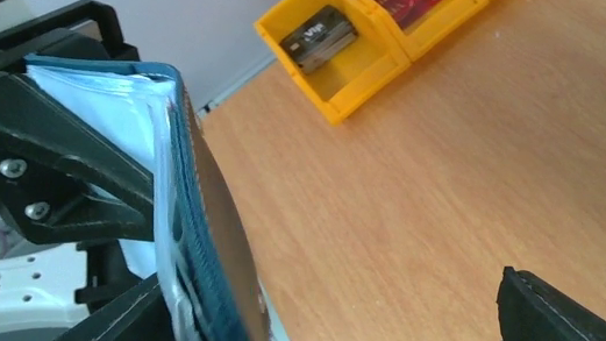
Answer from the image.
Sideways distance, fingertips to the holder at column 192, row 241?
Left by 2.6 cm.
